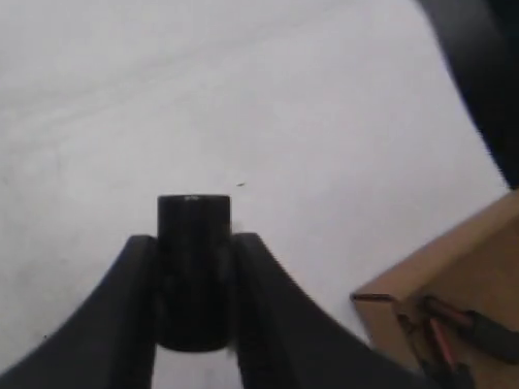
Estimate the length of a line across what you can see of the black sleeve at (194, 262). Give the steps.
Physical span ~ 3.2 cm
Edges: (194, 195), (194, 352)
Span in the image = 352 - 195 = 157 px
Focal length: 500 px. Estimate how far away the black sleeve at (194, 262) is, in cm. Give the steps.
Depth = focal length * physical span / span in the image = 500 * 3.2 / 157 = 10.2 cm
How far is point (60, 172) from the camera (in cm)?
31.1
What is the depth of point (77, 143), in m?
0.319
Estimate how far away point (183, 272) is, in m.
0.107
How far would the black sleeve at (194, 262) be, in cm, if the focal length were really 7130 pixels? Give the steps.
Depth = focal length * physical span / span in the image = 7130 * 3.2 / 157 = 145.3 cm
